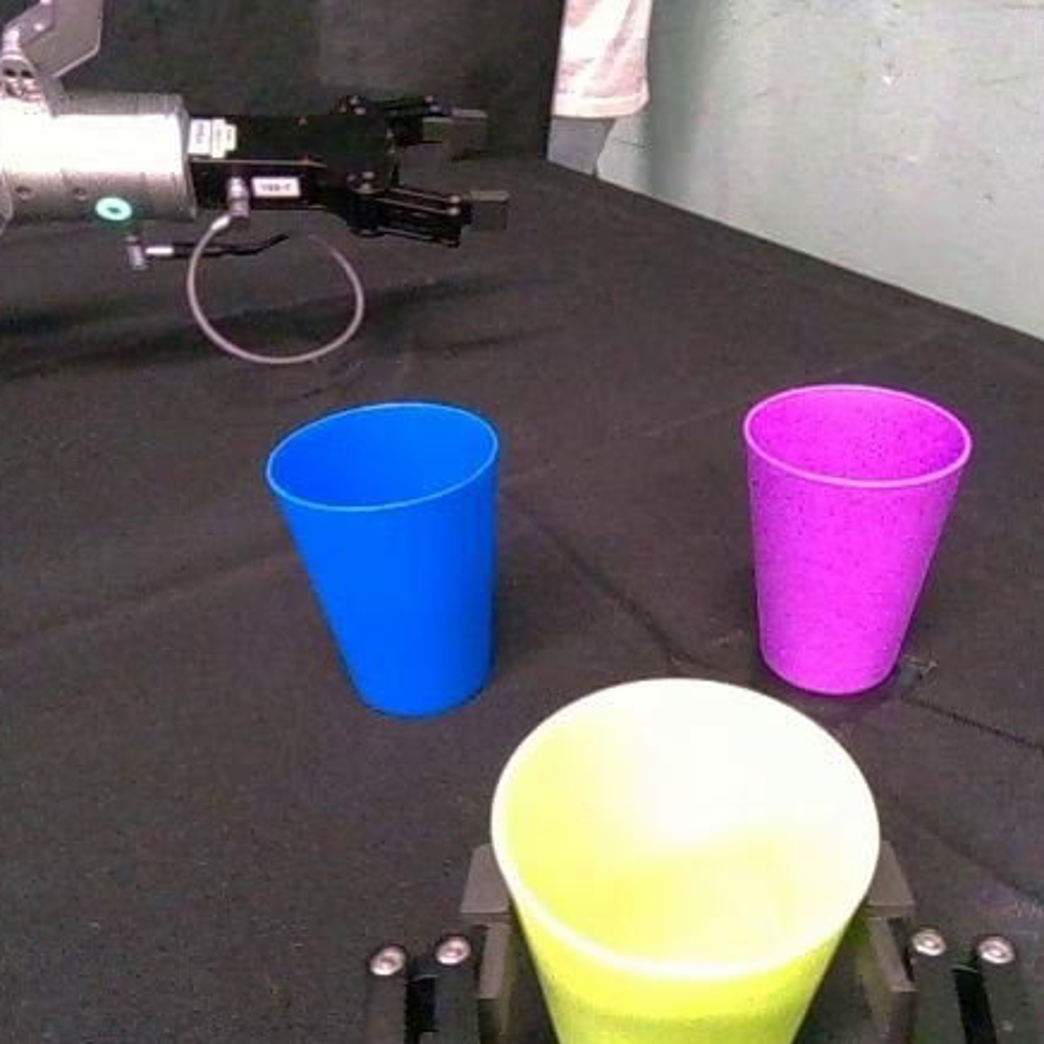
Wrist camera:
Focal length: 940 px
Tell me the actual length of the purple cup at column 854, row 538. Answer in millimetres.
Answer: Approximately 97 mm.
Please work out how wide the purple cup at column 854, row 538 is. Answer in millimetres.
Answer: Approximately 53 mm.
which is nearer, the yellow-green cup at column 686, row 837 or the purple cup at column 854, row 538
Answer: The yellow-green cup.
Calculate the distance from the yellow-green cup at column 686, row 837 to the purple cup at column 854, row 538. Answer in millimetres.
Answer: Approximately 106 mm.
From where this photo was taken, how far away is the blue cup at column 402, row 562? Answer in millimetres.
Answer: Approximately 251 mm.
